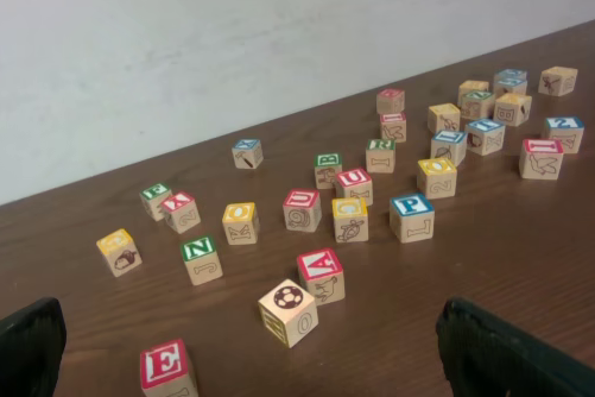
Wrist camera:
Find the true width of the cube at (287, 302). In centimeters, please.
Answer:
Around 4.1 cm
